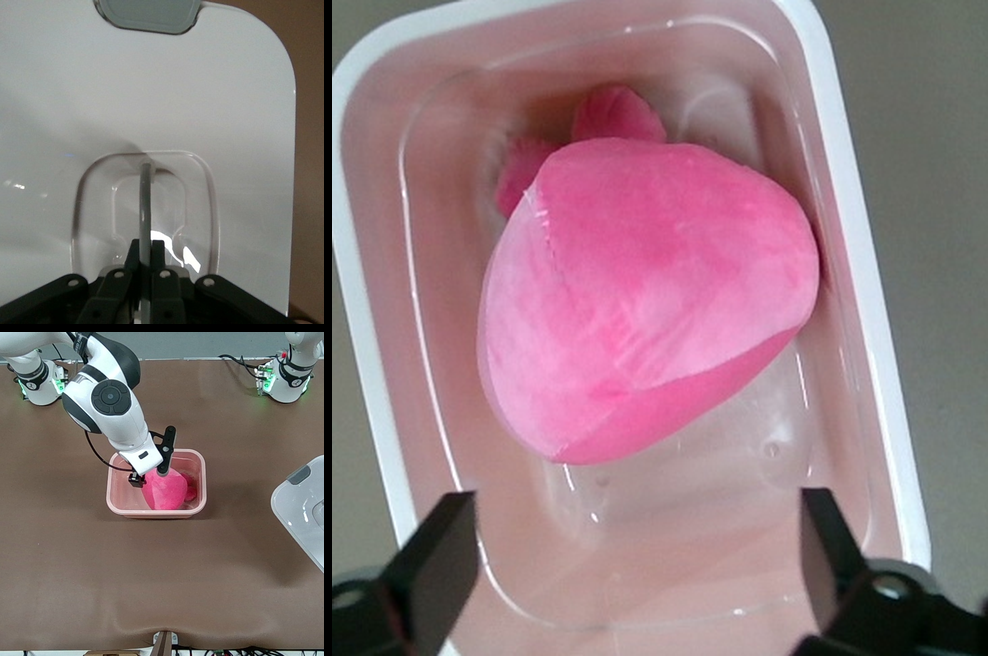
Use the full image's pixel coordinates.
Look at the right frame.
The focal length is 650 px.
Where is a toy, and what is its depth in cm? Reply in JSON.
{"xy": [644, 305], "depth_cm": 26.2}
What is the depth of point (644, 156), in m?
0.29
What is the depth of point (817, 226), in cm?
32.0
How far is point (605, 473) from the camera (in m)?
0.42
